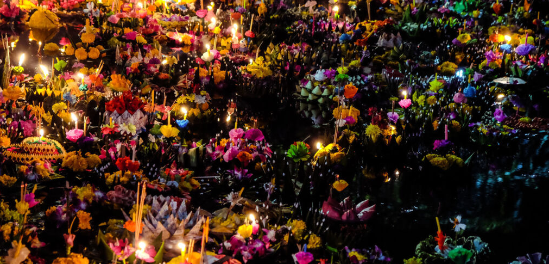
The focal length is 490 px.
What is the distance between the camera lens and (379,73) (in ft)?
20.8

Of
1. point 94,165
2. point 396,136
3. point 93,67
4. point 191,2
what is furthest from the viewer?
point 191,2

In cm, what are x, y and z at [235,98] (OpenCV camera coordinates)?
(-42, -36, 534)

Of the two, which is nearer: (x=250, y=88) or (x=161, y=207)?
(x=161, y=207)

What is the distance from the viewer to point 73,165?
11.7 ft

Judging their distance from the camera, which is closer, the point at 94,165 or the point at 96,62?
the point at 94,165

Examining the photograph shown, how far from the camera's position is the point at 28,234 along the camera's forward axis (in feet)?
9.29

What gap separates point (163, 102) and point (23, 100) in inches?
53.0

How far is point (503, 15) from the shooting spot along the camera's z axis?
8936mm

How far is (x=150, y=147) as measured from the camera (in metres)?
3.90

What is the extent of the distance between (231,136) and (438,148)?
1858 millimetres

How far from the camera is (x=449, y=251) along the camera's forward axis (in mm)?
3046

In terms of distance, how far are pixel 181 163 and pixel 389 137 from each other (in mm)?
1896

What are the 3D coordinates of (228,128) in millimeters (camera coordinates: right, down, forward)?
(-430, -31, 4617)

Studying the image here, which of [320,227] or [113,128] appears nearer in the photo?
[320,227]

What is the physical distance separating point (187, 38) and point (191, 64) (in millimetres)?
880

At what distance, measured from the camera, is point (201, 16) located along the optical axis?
23.6ft

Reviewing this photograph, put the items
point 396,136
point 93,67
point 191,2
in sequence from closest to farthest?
point 396,136 < point 93,67 < point 191,2

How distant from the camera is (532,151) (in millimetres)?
4784

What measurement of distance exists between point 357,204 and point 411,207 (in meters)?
0.58

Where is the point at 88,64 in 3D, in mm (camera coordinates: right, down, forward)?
(-2229, -808, 5863)

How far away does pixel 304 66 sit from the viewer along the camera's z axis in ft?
20.2

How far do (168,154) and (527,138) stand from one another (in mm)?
3620
